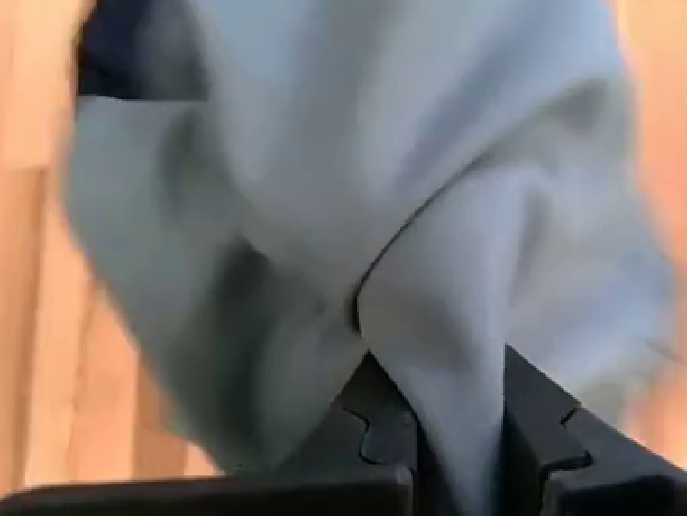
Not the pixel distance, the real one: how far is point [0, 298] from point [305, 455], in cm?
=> About 50.0cm.
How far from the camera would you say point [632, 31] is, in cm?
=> 38.7cm, roughly.
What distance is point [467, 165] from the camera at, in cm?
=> 9.5cm.
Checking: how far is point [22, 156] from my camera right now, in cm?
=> Looks like 49.8cm.
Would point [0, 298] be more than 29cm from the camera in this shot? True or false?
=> True.
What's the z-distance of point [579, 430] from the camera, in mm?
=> Somewhere near 66mm.
